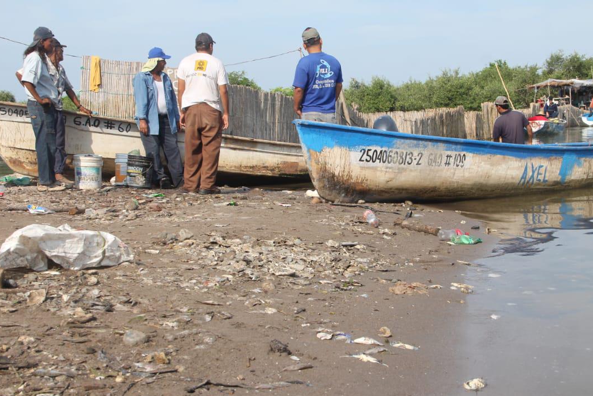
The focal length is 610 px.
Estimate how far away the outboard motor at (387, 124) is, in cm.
845.3
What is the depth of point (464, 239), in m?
5.871
